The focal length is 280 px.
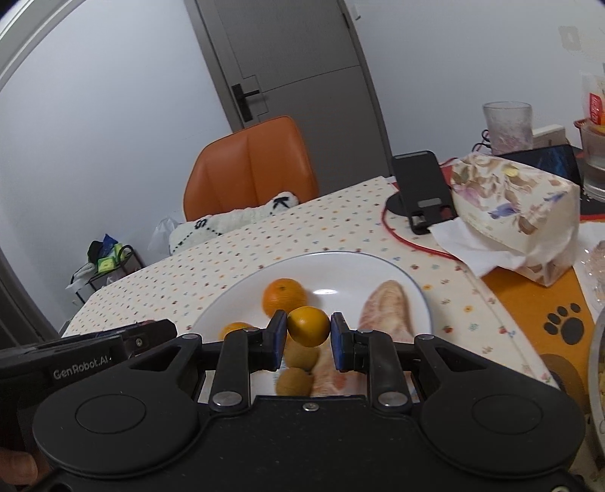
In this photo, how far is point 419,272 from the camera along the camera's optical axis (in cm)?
26.2

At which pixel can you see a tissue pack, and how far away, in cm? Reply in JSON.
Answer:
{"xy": [521, 212], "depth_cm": 18.4}

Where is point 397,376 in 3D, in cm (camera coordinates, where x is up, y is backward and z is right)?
(-3.3, -6.7, 2.3)

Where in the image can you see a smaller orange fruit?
(235, 327)

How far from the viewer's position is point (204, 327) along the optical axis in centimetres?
24.4

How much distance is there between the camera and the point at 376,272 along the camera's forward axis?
234 millimetres

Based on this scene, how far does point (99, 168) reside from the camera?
1.43 m

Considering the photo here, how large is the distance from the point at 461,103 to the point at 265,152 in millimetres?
691

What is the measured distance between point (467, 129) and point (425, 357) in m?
1.02

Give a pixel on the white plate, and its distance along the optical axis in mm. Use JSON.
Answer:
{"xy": [340, 265], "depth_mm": 260}

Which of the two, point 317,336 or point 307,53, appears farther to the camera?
point 307,53

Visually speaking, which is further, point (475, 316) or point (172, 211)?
point (172, 211)

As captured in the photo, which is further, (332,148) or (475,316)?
(332,148)

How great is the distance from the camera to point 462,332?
7.38 inches

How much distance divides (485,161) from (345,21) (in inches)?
63.34

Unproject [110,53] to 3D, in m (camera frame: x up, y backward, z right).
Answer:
(1.223, -1.091, -1.249)

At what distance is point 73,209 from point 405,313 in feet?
7.41

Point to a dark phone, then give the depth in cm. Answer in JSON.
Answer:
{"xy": [425, 189], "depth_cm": 32.9}

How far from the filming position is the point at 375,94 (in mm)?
1476

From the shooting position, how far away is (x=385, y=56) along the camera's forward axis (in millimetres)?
1136

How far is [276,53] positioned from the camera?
4.287ft

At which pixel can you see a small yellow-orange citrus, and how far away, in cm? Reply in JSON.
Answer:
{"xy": [307, 326], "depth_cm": 13.4}
